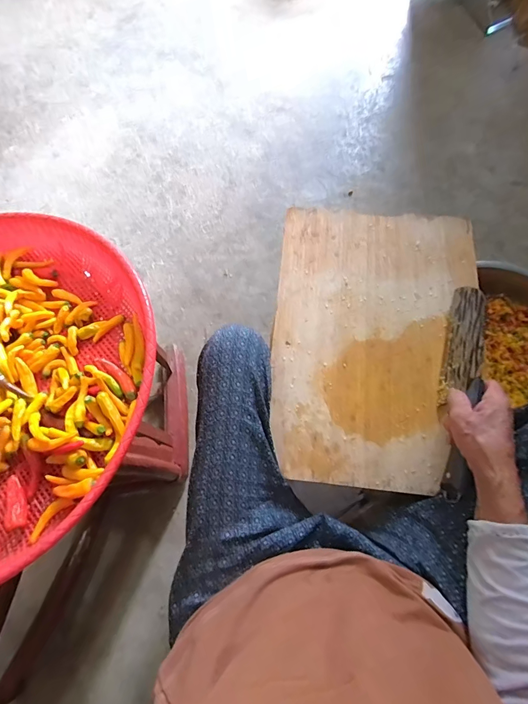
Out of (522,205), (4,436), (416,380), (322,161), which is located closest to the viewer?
(4,436)

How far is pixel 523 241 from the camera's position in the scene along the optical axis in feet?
3.295

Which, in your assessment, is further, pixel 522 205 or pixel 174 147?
pixel 174 147

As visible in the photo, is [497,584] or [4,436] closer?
[497,584]

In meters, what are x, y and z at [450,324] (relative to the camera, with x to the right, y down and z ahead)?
(0.279, -0.041, 0.556)

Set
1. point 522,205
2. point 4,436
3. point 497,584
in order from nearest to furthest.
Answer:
point 497,584 → point 4,436 → point 522,205

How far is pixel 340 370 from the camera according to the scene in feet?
1.784

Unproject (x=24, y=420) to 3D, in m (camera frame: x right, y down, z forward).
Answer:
(-0.286, 0.081, 0.443)

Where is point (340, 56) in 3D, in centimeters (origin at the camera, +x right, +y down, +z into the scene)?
(26.8, -104.3, 130.9)

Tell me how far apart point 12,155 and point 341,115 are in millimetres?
1070

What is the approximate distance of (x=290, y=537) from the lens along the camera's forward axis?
1.517 feet

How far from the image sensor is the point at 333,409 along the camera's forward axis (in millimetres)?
522

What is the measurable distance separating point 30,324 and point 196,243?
600mm

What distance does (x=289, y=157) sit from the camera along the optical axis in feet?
3.710

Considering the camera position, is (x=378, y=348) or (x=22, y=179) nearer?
(x=378, y=348)

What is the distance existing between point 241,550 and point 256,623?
0.084 metres

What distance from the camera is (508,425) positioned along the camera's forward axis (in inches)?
15.39

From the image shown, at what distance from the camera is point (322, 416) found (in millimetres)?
519

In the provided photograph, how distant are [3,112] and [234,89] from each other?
80.4cm

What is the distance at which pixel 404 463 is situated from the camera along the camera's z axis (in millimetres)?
494

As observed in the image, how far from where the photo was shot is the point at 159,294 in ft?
3.212

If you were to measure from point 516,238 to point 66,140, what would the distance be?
1397 mm

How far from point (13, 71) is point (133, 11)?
52.6 cm
